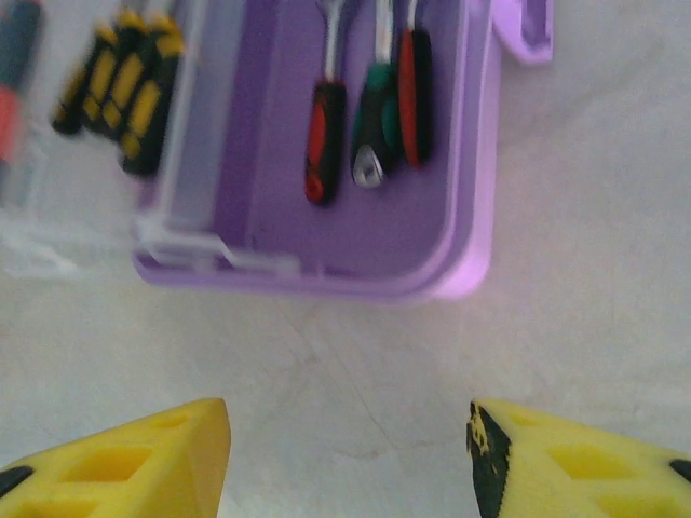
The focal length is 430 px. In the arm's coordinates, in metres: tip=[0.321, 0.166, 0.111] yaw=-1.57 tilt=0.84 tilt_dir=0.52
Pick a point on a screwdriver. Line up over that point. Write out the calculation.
Screwdriver: at (416, 107)
Spot straight below the gripper: (461, 393)
Error right in the picture ≈ -0.005 m
Error up in the picture ≈ 0.125 m
Picture right, in the arm's axes = (cos(yaw), sin(yaw)) = (cos(-1.57), sin(-1.57)) = (0.001, -1.000)
Picture up, in the arm's axes = (-sin(yaw), cos(yaw)) = (1.000, 0.001)
Move = error right · picture right + error up · picture up = -0.005 · (0.001, -1.000) + 0.125 · (1.000, 0.001) = (0.125, 0.005) m
Goal = tip + move = (0.321, 0.166) + (0.125, 0.005) = (0.446, 0.171) m
Length of the move = √(0.125² + 0.005²) = 0.125 m
Lined up before the move (within 0.02 m)? 0.125 ≥ 0.02, so no
